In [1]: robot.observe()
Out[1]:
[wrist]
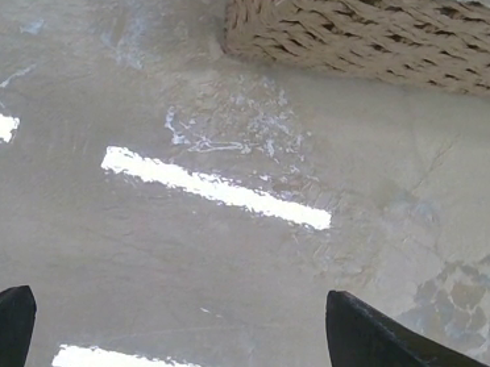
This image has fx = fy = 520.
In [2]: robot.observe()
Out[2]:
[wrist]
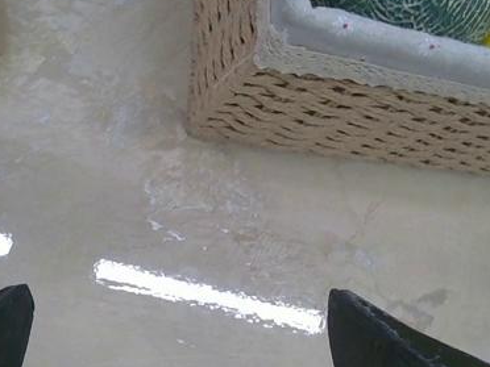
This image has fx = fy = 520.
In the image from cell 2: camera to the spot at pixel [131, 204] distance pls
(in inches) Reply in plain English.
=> Looks like 14 inches.
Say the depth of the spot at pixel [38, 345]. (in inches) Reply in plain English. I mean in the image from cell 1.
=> Roughly 10 inches from the viewpoint.
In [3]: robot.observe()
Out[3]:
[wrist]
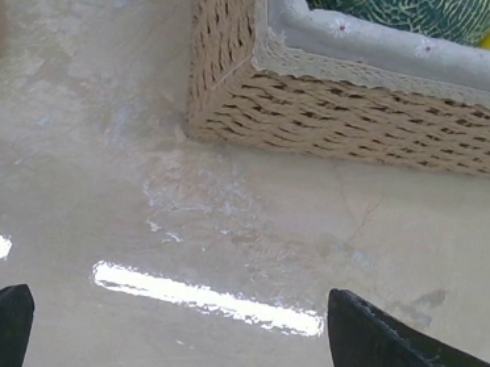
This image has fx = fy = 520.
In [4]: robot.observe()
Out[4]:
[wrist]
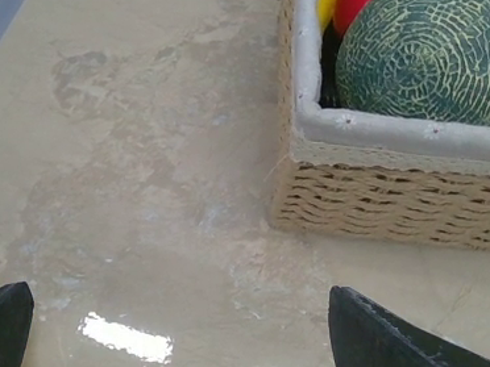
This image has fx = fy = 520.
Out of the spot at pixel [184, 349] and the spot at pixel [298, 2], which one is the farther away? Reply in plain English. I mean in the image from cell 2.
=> That's the spot at pixel [184, 349].
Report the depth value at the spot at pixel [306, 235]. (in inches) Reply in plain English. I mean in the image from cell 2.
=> 16 inches.
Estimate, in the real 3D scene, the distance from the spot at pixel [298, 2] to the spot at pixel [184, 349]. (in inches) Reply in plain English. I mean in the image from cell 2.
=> About 9 inches, straight-line.
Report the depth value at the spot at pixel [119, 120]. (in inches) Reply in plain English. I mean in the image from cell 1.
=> I'd say 11 inches.
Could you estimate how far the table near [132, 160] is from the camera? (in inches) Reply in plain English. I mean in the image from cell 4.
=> Approximately 19 inches.
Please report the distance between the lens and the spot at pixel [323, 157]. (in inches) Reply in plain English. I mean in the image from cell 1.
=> 13 inches from the camera.
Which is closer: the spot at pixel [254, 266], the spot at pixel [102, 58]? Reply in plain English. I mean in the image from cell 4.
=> Looks like the spot at pixel [254, 266].
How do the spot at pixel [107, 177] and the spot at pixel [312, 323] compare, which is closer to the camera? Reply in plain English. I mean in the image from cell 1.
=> The spot at pixel [107, 177] is closest.
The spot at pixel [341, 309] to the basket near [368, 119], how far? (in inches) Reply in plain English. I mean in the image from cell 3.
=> Roughly 9 inches.
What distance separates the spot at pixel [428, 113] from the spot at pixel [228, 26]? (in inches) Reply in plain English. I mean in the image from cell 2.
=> Best guess: 6 inches.
